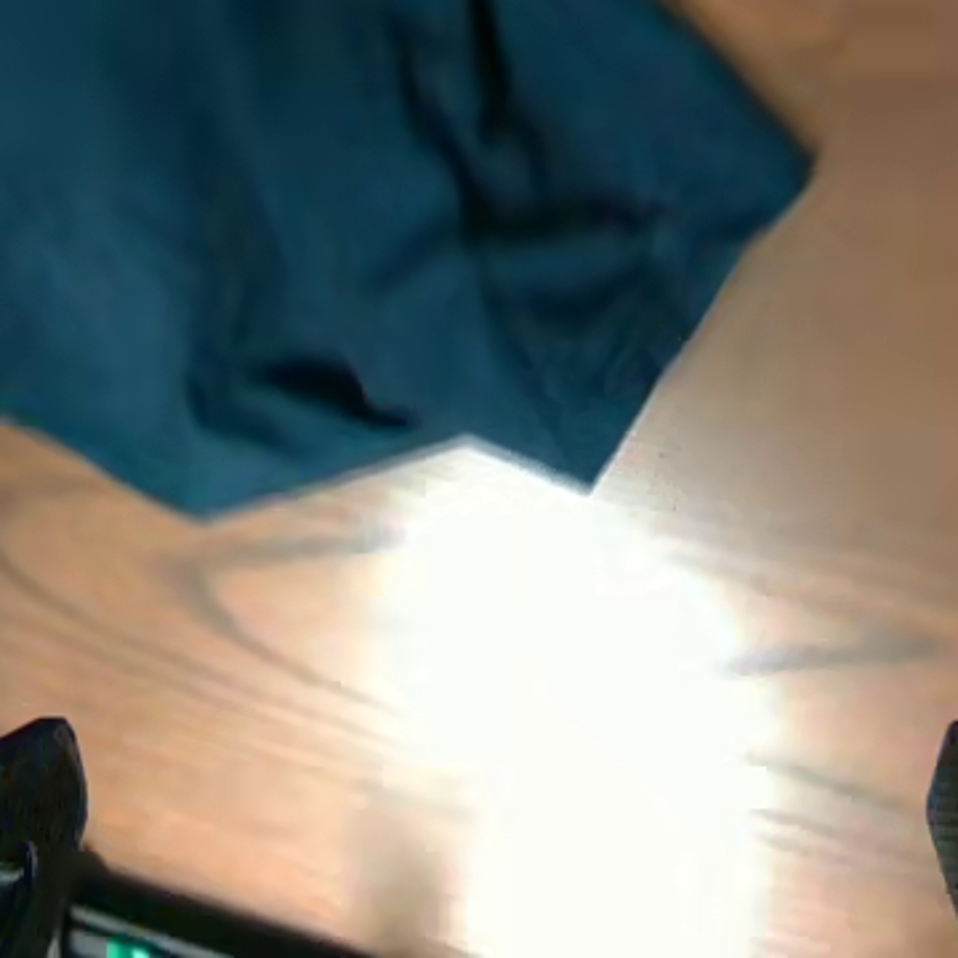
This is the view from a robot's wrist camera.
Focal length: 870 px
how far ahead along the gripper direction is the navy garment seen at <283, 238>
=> About 241 mm, forward only.
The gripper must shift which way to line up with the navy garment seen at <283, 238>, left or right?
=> Should be left.
